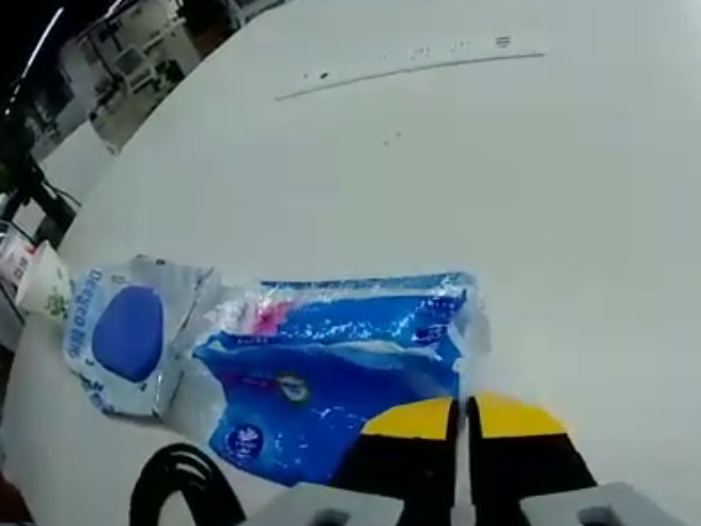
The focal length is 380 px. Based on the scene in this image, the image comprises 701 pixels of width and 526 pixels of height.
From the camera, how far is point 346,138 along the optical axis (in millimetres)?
289

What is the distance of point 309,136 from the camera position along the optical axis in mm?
316

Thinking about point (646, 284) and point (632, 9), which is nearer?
point (646, 284)

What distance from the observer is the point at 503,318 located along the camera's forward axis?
0.15 m

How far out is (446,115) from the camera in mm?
256

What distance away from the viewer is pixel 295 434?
6.08 inches

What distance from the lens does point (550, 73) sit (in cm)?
23.9

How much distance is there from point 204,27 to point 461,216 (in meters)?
3.83

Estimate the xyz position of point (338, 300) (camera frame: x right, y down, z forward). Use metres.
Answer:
(-0.006, 0.017, 0.170)

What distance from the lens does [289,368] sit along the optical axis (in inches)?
6.25

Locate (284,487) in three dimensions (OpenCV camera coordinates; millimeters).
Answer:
(-38, 104, 153)

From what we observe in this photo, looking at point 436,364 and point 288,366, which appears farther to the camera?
point 288,366

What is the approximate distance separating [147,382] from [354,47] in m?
0.42

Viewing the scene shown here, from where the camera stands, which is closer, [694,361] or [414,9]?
[694,361]

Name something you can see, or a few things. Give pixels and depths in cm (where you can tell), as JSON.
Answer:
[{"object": "cable", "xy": [177, 507]}, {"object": "thin flat strip", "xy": [400, 70], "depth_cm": 32.6}, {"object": "wipes pack", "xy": [132, 328]}, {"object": "blue packet", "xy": [339, 362], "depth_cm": 14.8}]

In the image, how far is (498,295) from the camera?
6.36 inches

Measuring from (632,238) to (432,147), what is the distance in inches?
5.63

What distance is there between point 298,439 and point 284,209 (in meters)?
0.16
